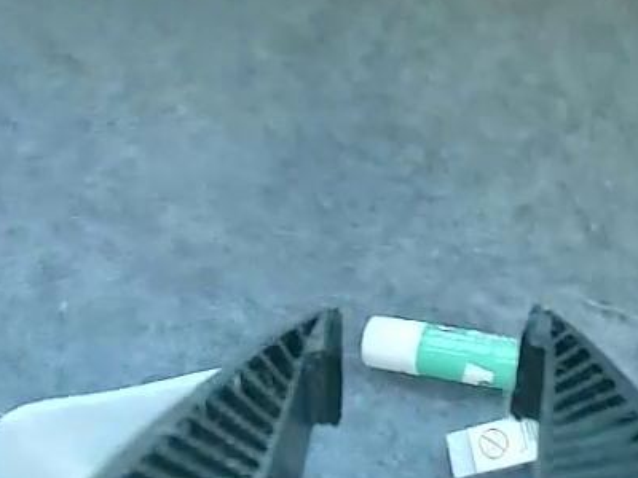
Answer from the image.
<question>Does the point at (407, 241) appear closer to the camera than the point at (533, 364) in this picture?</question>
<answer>no</answer>
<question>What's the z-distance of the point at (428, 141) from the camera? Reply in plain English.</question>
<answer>The distance between the lens and the point at (428, 141) is 31.6cm.</answer>
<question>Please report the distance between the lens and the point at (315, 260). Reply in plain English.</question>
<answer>From the lens, the point at (315, 260) is about 31.4cm away.</answer>
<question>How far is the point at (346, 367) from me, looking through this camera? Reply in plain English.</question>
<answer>From where the picture was taken, the point at (346, 367) is about 29.2cm away.</answer>
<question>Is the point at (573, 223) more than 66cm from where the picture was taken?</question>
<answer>no</answer>
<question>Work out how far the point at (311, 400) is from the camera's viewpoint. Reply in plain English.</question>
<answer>The point at (311, 400) sits 12.2cm from the camera.</answer>
